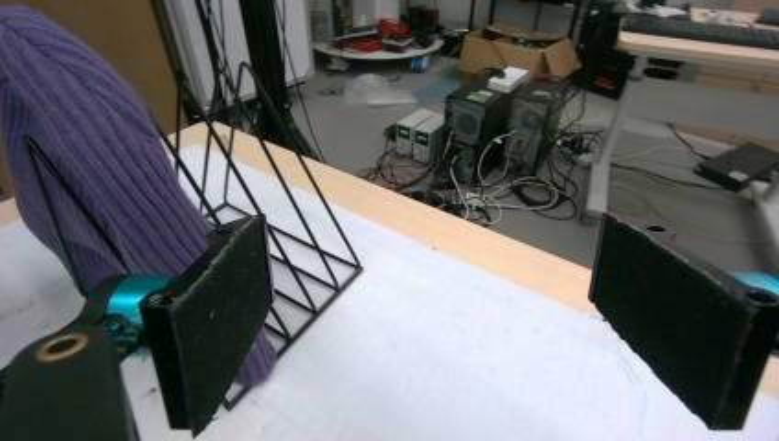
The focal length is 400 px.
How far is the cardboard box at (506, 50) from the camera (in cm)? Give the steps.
Physical size ≈ 65.9 cm
Endpoints: (464, 49), (574, 52)
Apparent size = sqrt((574 - 464)^2 + (52 - 49)^2) = 110 px
Distance = focal length * physical size / apparent size = 400 * 65.9 / 110 = 239.6 cm
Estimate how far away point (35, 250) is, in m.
0.395
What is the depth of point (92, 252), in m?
0.308
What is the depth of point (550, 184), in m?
1.664
